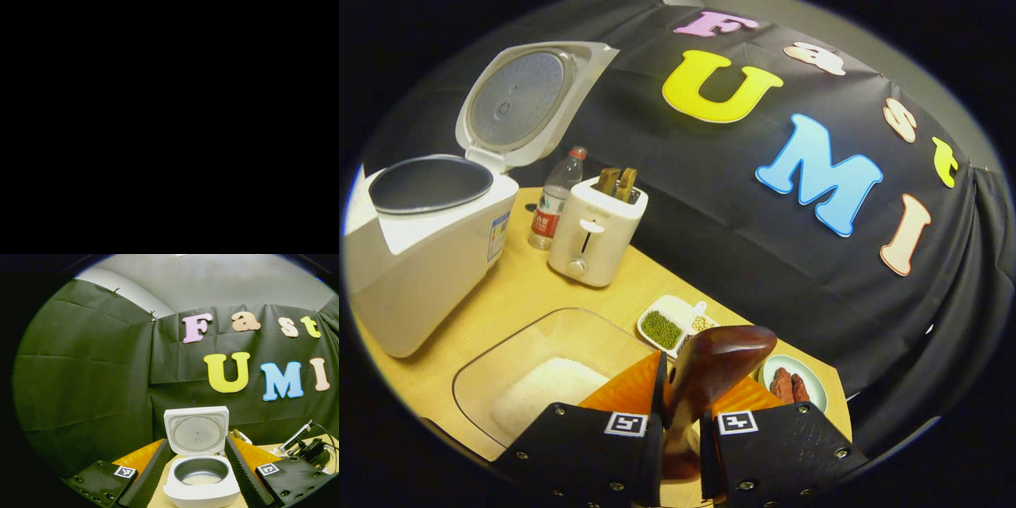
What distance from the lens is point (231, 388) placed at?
82.6 cm

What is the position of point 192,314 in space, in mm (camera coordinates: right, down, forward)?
(198, -787, 1097)

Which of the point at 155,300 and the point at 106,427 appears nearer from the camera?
the point at 106,427

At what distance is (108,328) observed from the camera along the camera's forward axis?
0.784m

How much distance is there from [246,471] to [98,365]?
0.886 meters

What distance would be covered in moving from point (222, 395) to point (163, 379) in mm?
537

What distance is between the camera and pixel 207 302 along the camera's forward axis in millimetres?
2188

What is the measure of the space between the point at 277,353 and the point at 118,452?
59.24 inches

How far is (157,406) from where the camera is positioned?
1.092 metres

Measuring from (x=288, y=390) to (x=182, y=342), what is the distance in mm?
1040

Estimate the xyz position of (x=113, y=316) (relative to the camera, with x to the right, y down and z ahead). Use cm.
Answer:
(-48.8, -58.5, 80.5)

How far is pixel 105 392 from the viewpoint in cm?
76.5

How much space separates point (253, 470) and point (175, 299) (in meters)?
3.172

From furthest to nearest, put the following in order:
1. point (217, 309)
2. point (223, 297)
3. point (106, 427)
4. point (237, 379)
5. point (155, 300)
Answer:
point (155, 300), point (223, 297), point (217, 309), point (237, 379), point (106, 427)

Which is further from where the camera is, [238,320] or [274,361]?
[238,320]

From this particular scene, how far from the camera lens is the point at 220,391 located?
86.5 cm

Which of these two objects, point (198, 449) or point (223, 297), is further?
point (223, 297)

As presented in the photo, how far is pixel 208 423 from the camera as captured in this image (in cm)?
44.5

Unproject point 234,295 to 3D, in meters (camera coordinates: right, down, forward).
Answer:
(1.210, -2.091, 1.709)

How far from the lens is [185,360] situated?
103.3 cm

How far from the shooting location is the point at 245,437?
0.546 metres

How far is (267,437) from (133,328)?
158.3cm

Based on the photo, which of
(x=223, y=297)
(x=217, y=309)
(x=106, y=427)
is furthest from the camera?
(x=223, y=297)
